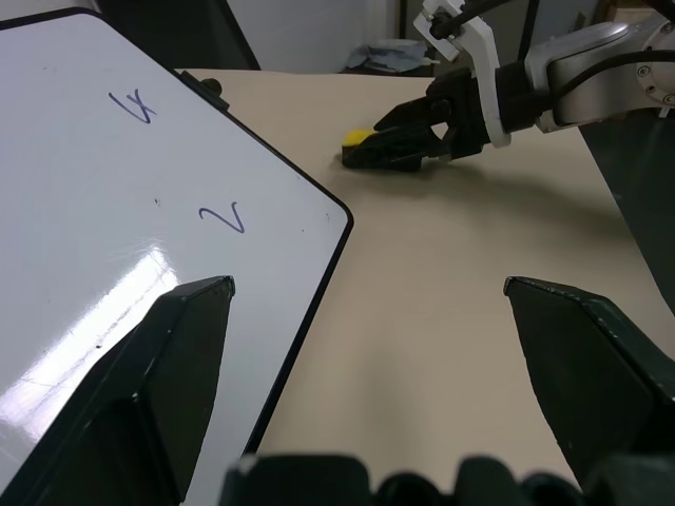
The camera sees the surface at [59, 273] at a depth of 154 millimetres.
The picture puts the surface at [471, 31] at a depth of 284 millimetres.
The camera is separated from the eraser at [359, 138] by 383 millimetres.
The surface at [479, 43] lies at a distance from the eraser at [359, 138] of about 131 millimetres.
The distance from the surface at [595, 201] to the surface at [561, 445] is 295 millimetres.
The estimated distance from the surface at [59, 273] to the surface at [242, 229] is 91 millimetres.
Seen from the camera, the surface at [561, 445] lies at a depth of 78 millimetres.
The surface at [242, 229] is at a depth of 225 millimetres.
